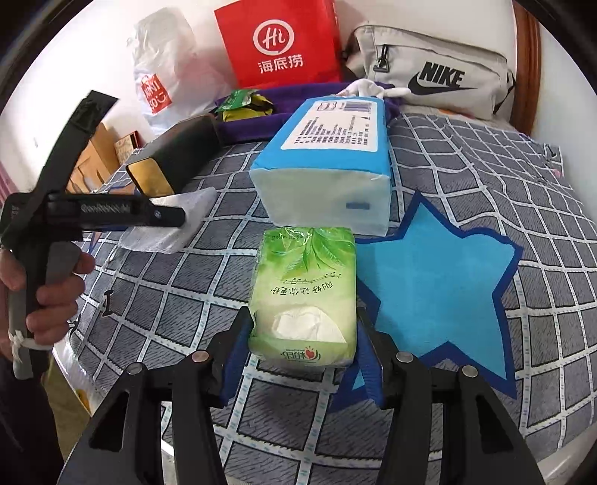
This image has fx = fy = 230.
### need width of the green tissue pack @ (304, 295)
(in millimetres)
around 55 mm

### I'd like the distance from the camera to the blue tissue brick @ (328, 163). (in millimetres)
around 127 mm

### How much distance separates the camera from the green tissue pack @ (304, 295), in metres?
around 0.113 m

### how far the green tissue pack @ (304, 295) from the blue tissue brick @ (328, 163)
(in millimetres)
around 76 mm

